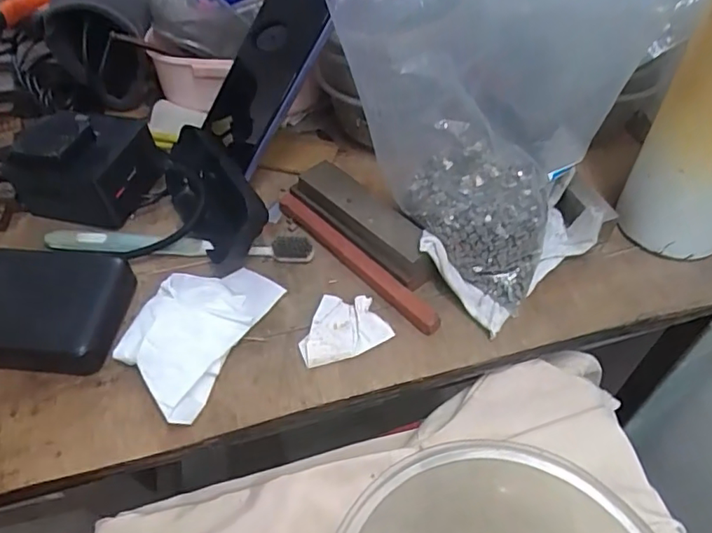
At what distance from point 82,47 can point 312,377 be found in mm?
314

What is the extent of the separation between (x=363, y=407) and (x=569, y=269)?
164 millimetres

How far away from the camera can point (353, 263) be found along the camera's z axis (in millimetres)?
366

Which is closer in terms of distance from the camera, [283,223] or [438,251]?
[438,251]

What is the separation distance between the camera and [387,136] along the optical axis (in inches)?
15.03

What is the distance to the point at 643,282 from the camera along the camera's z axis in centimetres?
35.6

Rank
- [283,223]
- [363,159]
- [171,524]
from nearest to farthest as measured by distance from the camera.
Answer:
[171,524], [283,223], [363,159]

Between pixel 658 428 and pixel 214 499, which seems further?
pixel 658 428

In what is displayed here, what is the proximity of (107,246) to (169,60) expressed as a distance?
161 millimetres

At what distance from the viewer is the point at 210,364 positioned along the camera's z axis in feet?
1.004

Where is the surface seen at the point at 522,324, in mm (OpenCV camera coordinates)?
(101, 35, 338)

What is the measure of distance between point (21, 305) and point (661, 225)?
1.274 feet

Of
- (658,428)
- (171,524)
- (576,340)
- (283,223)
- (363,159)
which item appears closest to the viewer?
(171,524)

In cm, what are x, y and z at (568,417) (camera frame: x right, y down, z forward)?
(12.5, 8.9, 32.7)

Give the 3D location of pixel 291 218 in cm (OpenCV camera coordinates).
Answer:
(-4.6, -3.4, 39.6)

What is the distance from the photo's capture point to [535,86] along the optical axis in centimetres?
35.2

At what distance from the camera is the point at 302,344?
0.328 metres

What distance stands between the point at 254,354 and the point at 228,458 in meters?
0.093

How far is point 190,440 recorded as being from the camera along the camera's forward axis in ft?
0.976

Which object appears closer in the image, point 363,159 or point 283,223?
point 283,223

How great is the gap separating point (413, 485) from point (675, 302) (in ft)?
0.651

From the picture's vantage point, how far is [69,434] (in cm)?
30.1

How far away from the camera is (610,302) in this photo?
0.343 meters
